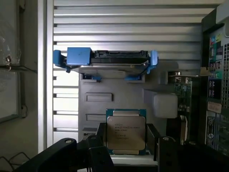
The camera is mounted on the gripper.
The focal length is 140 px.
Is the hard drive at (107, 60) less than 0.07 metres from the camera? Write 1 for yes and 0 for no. 0
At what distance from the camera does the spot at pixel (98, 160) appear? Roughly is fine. About 0.07 metres from the camera.
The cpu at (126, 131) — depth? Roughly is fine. Roughly 0.14 metres.
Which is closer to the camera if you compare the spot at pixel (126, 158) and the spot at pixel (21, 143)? the spot at pixel (126, 158)
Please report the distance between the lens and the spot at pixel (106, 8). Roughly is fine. Around 0.31 metres.
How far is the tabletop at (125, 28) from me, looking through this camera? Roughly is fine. The camera is 0.31 metres from the tabletop at (125, 28).
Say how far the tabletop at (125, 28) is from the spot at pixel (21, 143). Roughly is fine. Roughly 1.35 metres in a straight line.
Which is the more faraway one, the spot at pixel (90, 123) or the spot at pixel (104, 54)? My answer is the spot at pixel (90, 123).
